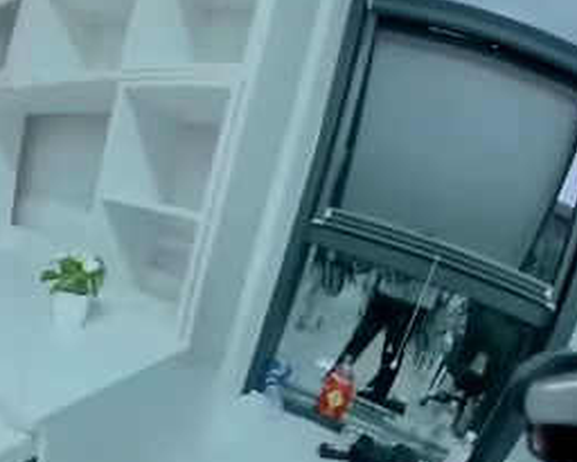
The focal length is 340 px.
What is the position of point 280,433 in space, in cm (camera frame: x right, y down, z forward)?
(0.0, 66.6, 100.6)

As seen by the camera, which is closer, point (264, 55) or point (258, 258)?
point (264, 55)

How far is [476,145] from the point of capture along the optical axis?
4.113 feet

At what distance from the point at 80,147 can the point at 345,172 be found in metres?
0.938

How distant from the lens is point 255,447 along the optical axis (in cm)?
90.1

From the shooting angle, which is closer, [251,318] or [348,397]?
[251,318]

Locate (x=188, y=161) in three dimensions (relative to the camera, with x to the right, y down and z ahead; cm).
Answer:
(-26.3, -19.9, 93.1)

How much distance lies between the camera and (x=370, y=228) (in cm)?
114.9

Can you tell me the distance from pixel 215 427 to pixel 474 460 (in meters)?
0.960

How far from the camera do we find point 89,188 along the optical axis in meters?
1.038

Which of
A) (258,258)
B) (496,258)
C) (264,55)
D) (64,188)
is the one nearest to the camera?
(264,55)

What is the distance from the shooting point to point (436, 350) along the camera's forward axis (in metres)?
1.173

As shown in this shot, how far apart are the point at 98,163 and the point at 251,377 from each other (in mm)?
917

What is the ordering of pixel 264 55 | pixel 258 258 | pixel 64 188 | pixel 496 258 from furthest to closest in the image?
pixel 496 258
pixel 64 188
pixel 258 258
pixel 264 55

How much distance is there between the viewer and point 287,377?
1297mm

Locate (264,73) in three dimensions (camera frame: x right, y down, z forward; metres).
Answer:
(-0.036, -0.305, 0.674)

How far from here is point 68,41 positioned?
0.909 m

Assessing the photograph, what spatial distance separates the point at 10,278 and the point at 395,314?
4.021ft

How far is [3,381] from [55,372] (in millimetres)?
76

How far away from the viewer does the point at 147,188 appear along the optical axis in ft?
2.696

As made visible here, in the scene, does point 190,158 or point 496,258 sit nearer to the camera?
point 190,158

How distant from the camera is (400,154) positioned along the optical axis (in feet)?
4.279

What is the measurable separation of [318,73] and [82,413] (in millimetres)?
974
